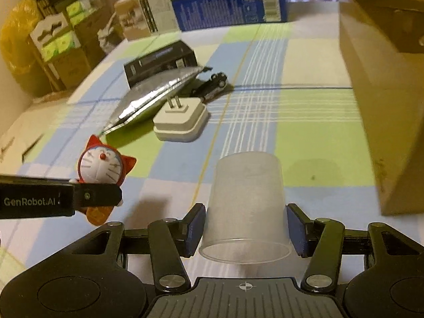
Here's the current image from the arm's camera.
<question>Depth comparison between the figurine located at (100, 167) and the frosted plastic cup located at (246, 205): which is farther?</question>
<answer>figurine</answer>
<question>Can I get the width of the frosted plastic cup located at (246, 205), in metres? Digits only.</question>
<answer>0.042</answer>
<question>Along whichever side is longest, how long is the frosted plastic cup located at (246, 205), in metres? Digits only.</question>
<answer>0.068</answer>
